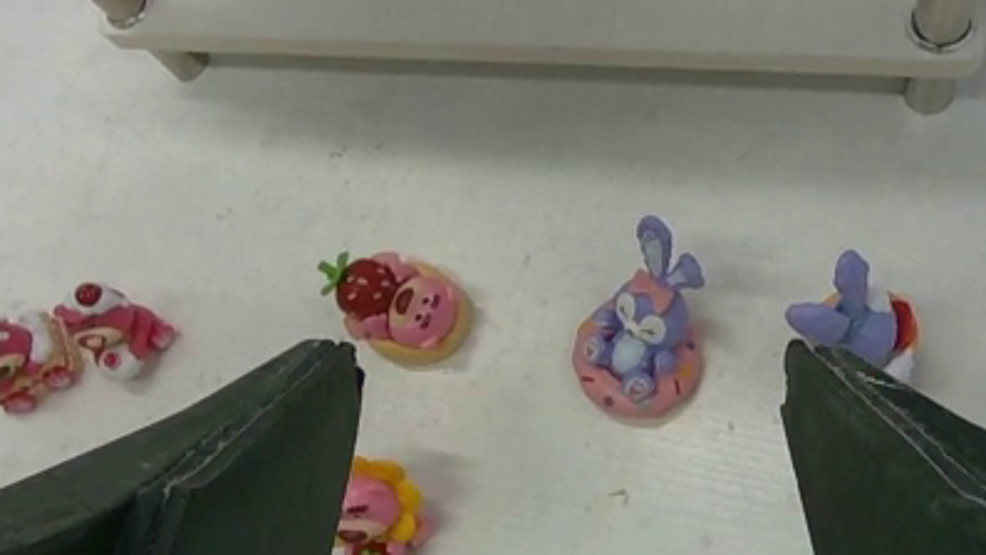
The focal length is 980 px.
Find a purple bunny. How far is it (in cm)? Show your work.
Location: (640, 323)
Edge pixels: (614, 295), (687, 331)
Apparent size = sqrt((687 - 614)^2 + (331 - 295)^2) = 81 px
Physical size ≈ 3.8 cm
Distance from the camera = focal length * physical size / apparent size = 980 * 3.8 / 81 = 46.0 cm
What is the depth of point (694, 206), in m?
0.516
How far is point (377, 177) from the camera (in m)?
0.570
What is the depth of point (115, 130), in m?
0.632
